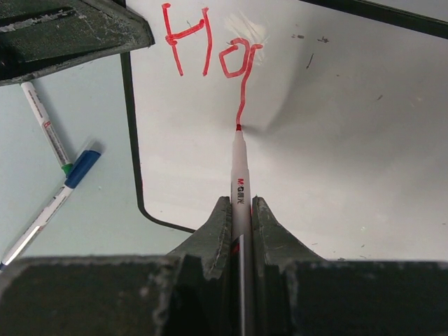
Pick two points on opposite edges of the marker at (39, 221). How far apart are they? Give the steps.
True size ≈ 14.3 cm
Edge pixels: (2, 269), (93, 151)
Apparent size = √((93 - 2)² + (269 - 151)²) = 149 px
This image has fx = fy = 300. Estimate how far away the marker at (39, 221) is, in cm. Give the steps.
Distance from the camera = focal length × true size / apparent size = 300 × 14.3 / 149 = 28.8 cm
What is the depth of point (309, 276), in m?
0.033
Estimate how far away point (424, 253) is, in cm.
23.0
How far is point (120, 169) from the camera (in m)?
0.301
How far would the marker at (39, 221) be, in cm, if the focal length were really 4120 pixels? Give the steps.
Distance from the camera = focal length × true size / apparent size = 4120 × 14.3 / 149 = 395.4 cm
